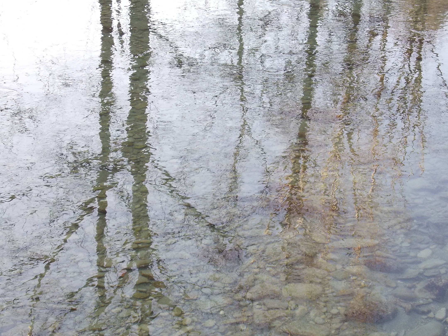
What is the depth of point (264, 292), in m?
4.473
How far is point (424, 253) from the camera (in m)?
4.900
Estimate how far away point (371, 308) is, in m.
4.265
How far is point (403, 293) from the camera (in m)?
4.456
